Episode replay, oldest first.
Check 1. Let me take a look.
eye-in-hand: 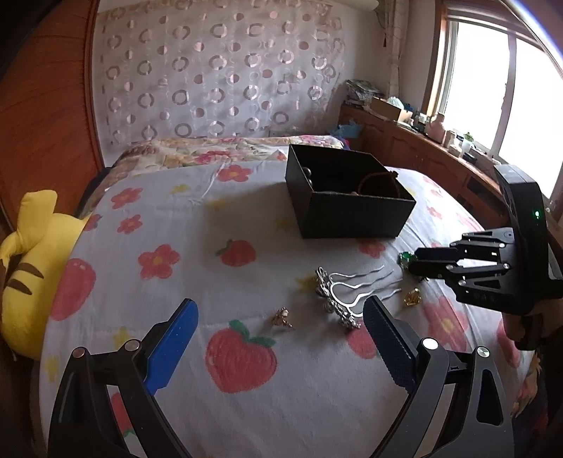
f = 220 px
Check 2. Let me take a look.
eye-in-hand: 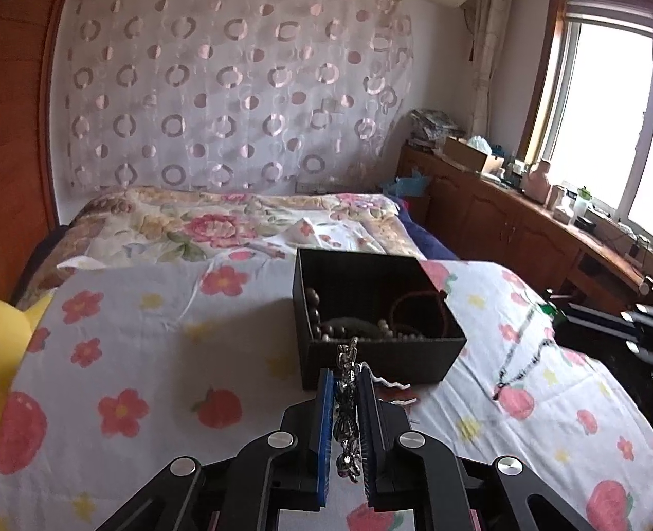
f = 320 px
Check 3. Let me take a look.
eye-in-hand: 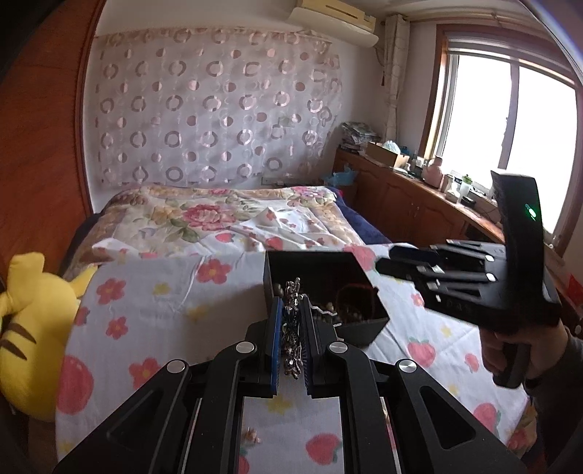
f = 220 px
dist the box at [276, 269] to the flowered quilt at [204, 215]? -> 85.0 cm
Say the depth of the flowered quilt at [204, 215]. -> 102.8 cm
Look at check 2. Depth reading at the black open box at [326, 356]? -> 21.3 cm
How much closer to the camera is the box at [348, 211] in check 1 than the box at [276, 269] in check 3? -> 10.0 cm
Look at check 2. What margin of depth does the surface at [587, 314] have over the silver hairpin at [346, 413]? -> 2.6 cm
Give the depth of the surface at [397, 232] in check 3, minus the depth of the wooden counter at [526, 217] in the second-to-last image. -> 28.1 cm
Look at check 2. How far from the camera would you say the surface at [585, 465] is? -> 17.2 cm
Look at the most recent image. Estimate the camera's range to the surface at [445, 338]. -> 26.9 cm
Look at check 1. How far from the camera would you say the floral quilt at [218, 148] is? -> 110.5 cm
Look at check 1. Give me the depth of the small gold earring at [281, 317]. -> 15.3 cm
